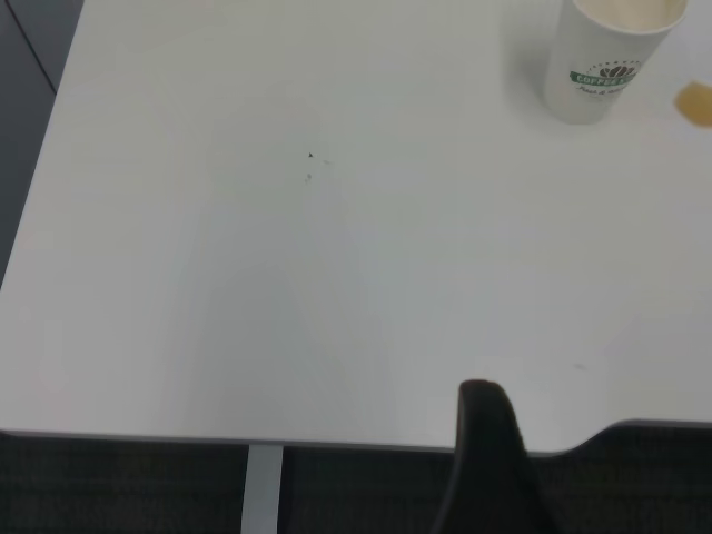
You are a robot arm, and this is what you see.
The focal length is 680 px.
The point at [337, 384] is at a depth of 19 in.
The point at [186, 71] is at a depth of 24 in.
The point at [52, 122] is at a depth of 23 in.
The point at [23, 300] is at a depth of 20 in.
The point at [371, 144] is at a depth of 23 in.
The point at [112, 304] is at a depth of 20 in.
